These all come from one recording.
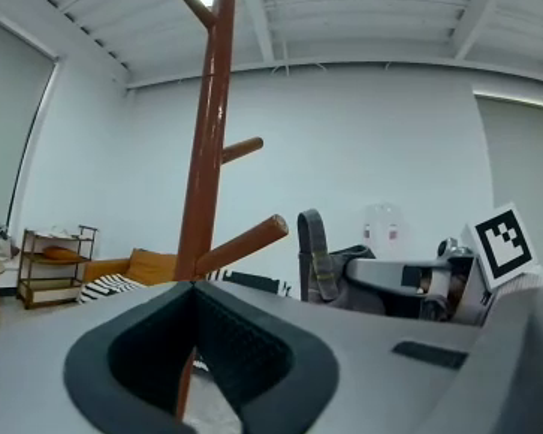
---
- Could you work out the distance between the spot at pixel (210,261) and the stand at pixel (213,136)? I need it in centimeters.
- 12 cm
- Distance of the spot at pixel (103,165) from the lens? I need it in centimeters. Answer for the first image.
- 207 cm
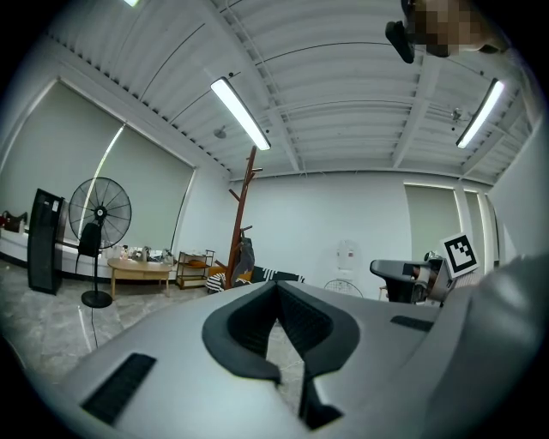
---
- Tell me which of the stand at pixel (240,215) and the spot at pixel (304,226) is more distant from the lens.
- the spot at pixel (304,226)
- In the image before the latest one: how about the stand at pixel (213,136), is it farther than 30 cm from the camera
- nope
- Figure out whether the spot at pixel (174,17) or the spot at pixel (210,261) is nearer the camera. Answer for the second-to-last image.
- the spot at pixel (210,261)
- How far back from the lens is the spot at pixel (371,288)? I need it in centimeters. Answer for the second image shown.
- 164 cm
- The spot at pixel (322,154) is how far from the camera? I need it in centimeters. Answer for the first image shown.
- 202 cm
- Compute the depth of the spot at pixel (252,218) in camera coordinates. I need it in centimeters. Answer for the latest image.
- 288 cm
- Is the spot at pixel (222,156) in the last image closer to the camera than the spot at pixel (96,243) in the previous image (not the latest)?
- nope
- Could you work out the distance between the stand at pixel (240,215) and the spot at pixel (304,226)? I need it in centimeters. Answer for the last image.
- 184 cm
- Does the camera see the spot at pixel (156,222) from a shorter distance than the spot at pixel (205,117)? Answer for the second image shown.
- nope
